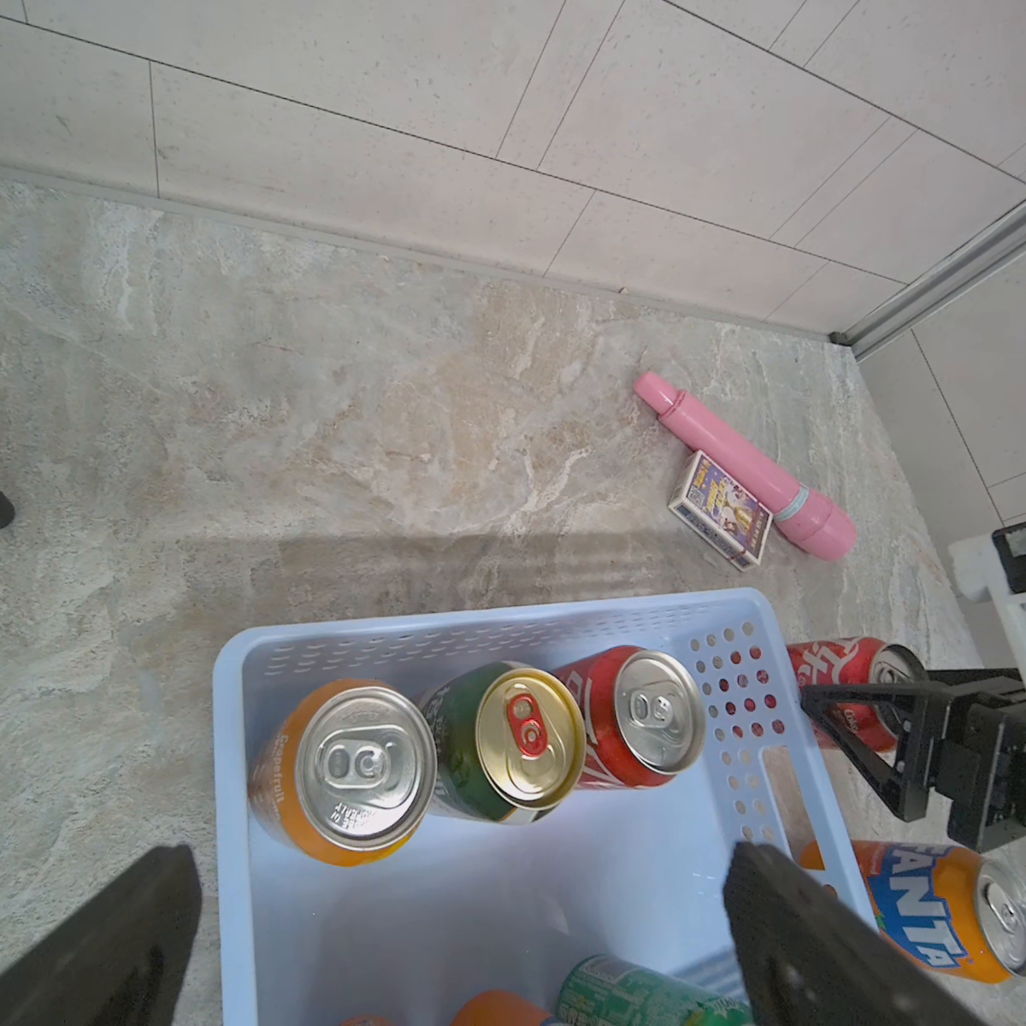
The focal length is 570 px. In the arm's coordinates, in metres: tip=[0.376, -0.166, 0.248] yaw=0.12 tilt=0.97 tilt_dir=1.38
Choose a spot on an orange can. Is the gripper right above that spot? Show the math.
Orange can: at (344, 775)
Going straight down, the gripper lands at: (322, 843)
Error right in the image ≈ 0.005 m
Error up in the image ≈ 0.020 m
Image right, in the arm's axes = (cos(yaw), sin(yaw)) = (cos(0.12), sin(0.12)) = (0.993, 0.120)
Image up, in the arm's axes = (-sin(yaw), cos(yaw)) = (-0.120, 0.993)
Move = error right · image right + error up · image up = 0.005 · (0.993, 0.120) + 0.020 · (-0.120, 0.993) = (0.003, 0.020) m
Target = tip + move = (0.376, -0.166) + (0.003, 0.020) = (0.379, -0.146) m
Distance to move = √(0.003² + 0.020²) = 0.02022 m
Lined up (within 0.02 m)? 0.02022 ≥ 0.02, so no
